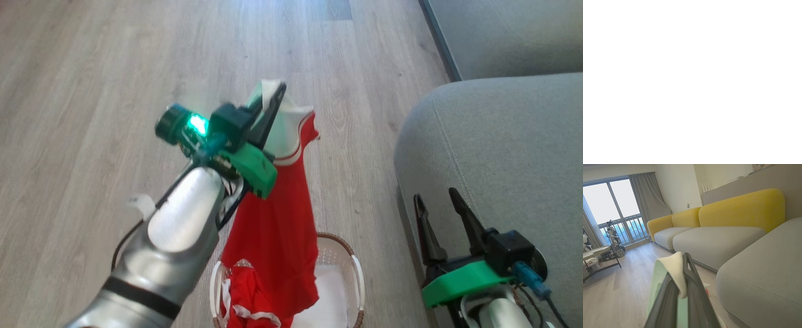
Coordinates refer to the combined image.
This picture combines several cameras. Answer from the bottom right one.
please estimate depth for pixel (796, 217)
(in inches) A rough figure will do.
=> 44 inches.
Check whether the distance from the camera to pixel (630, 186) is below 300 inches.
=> yes
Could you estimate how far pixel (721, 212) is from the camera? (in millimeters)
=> Estimated at 1501 millimeters.
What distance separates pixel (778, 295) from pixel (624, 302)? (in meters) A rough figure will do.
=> Roughly 1.26 meters in a straight line.
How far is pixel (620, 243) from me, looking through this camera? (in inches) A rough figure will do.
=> Maybe 115 inches.
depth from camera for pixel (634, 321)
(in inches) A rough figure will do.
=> 34 inches, roughly.
